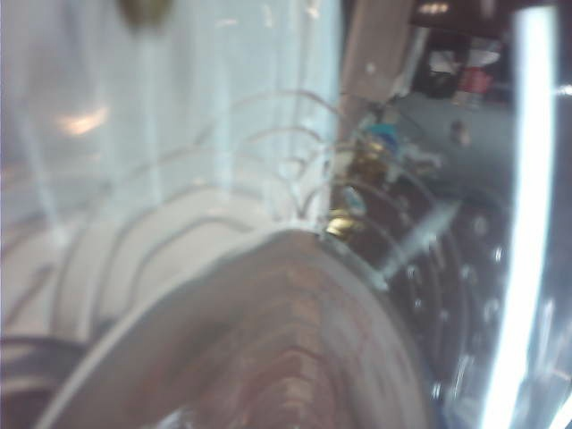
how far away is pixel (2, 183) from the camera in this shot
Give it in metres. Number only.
0.189

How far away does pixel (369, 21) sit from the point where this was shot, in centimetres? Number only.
50.3

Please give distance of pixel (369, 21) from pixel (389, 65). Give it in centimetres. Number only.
5.9

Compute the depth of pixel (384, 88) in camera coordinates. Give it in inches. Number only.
20.7

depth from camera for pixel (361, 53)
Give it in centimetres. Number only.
51.9

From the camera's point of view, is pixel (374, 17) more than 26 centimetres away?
yes

